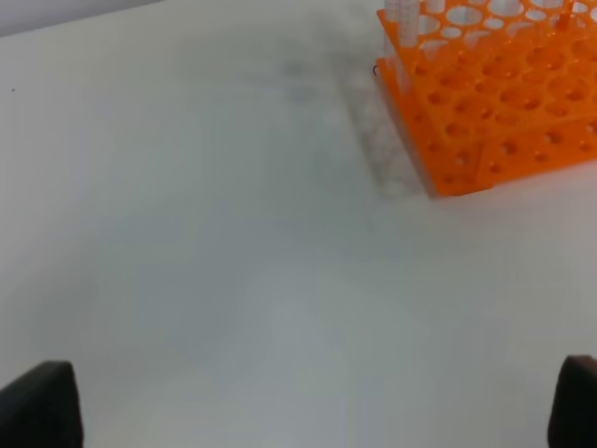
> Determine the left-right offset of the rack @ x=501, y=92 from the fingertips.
Right by 5.6 inches.
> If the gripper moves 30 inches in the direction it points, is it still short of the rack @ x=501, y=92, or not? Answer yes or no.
No.
